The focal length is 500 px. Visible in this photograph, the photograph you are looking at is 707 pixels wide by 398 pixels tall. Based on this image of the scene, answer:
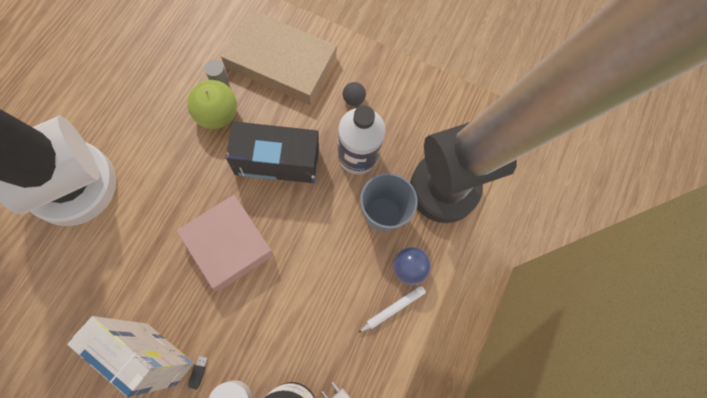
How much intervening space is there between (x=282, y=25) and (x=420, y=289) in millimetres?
497

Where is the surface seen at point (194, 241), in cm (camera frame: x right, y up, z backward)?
(-23.4, -6.2, -73.2)

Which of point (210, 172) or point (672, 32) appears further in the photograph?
point (210, 172)

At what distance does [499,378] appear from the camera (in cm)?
139.2

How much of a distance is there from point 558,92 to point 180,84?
2.165ft

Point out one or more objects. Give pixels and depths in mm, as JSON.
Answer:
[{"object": "cup", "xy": [388, 201], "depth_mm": 805}, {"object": "box", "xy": [130, 355], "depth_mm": 550}, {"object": "ball", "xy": [412, 265], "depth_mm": 724}]

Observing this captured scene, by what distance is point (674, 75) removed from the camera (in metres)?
0.31

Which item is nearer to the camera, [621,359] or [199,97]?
[199,97]

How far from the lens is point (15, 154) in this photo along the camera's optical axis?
56.7 cm

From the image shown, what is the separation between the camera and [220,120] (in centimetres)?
78.4

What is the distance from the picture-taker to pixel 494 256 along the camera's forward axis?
1.75m

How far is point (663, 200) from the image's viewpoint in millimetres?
1848

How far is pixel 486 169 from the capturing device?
599 mm

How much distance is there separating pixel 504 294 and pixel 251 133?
48.87 inches

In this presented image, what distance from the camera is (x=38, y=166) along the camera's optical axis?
2.040 feet

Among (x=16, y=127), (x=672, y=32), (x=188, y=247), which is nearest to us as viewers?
(x=672, y=32)

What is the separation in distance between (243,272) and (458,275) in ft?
3.69

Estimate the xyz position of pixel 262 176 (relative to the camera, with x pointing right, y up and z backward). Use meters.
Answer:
(-0.147, 0.036, -0.801)
